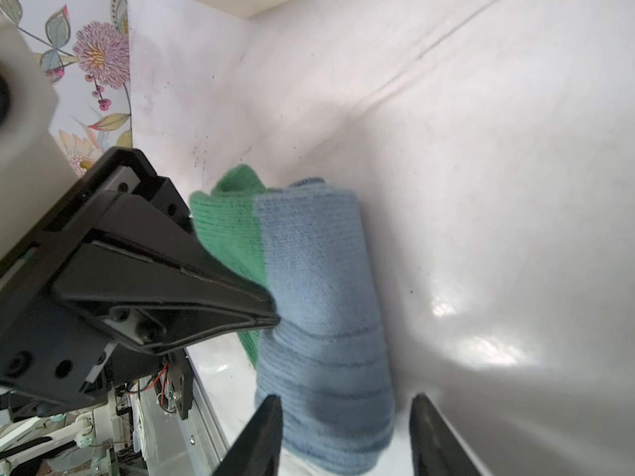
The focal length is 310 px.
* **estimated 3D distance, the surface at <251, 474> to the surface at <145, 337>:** 4.1 inches.
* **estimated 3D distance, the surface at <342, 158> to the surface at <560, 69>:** 2.9 inches.
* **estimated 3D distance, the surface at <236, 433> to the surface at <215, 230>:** 8.5 inches.
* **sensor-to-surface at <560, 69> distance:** 2.4 inches.
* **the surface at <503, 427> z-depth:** 3.2 inches.
